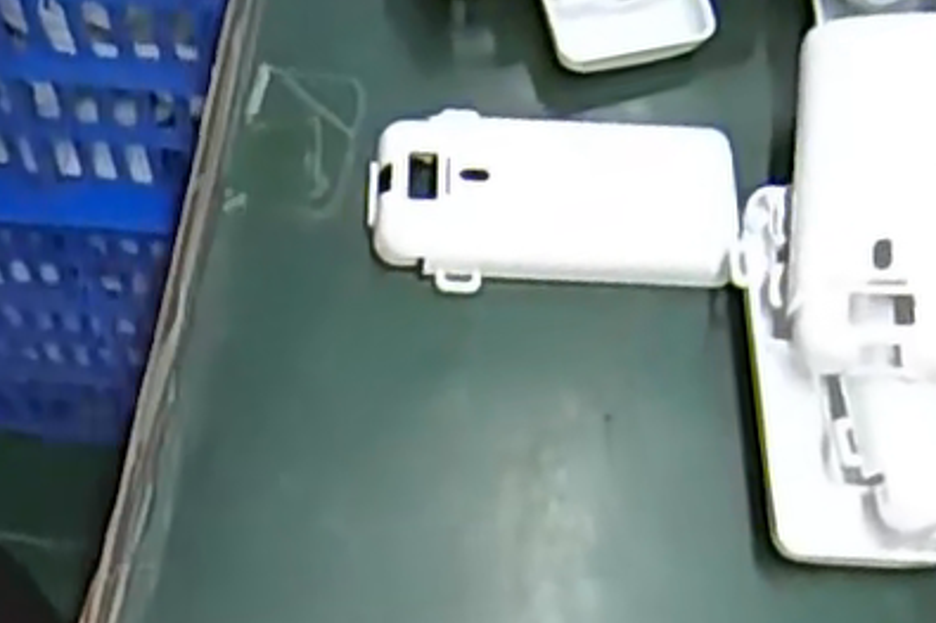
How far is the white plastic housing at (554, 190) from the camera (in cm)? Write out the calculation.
Edges: (367, 199), (737, 199)
Actual span ≈ 9.7 cm
Span in the image = 737 - 367 = 370 px
Focal length ≈ 1440 px
Distance = focal length * actual span / span in the image = 1440 * 9.7 / 370 = 37.8 cm
